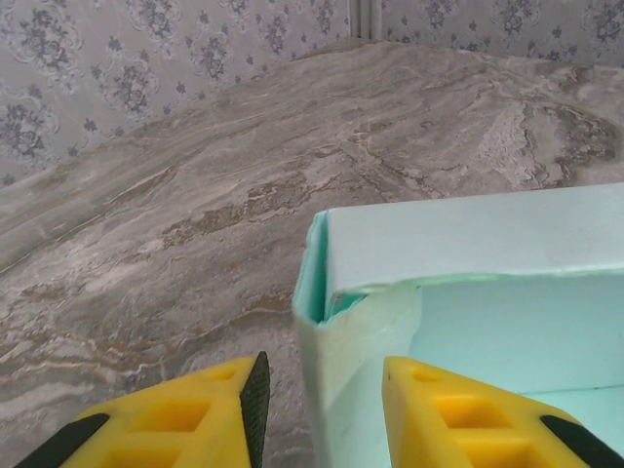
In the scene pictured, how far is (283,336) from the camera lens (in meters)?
0.20

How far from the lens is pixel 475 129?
35.0 centimetres

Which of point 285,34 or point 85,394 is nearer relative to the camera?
point 85,394

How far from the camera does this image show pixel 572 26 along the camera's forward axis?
0.49 meters

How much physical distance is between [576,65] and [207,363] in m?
0.52

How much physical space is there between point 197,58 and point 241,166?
216mm

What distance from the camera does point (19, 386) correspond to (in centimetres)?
18.9

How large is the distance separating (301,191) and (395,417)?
0.23 meters

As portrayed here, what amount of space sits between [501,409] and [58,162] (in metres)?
0.43

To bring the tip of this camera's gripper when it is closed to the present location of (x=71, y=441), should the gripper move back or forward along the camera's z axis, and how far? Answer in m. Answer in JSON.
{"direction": "back", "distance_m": 0.037}

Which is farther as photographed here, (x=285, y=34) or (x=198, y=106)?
(x=285, y=34)

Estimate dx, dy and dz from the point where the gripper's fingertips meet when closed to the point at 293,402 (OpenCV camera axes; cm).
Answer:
(-1.2, 4.0, 7.8)

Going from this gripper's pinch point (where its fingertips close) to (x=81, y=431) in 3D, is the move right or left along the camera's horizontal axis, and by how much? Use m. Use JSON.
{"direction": "left", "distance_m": 0.038}

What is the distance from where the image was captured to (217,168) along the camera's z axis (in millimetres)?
338

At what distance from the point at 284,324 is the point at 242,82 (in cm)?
39.6

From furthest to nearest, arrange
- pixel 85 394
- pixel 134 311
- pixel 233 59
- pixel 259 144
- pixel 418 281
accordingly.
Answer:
pixel 233 59, pixel 259 144, pixel 134 311, pixel 85 394, pixel 418 281

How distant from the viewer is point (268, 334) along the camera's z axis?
0.657ft

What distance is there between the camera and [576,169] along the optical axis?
0.947 feet

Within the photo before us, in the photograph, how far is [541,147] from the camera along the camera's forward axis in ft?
1.04

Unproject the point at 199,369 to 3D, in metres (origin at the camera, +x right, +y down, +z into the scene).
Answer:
(-0.058, 0.066, 0.188)

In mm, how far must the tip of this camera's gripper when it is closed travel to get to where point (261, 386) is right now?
15

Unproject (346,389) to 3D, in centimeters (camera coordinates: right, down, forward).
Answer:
(0.7, 3.8, 9.3)

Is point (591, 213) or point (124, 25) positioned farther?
point (124, 25)

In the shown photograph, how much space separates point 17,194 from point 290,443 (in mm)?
330

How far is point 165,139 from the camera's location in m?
0.39

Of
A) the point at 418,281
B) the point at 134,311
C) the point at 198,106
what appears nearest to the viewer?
the point at 418,281

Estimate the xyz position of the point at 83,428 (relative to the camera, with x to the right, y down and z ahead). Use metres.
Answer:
(-0.037, 0.030, 0.059)
